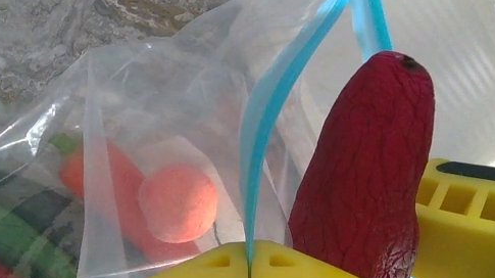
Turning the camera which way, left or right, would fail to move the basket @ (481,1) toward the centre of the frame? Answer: left
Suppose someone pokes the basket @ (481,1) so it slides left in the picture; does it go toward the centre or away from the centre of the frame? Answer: toward the centre
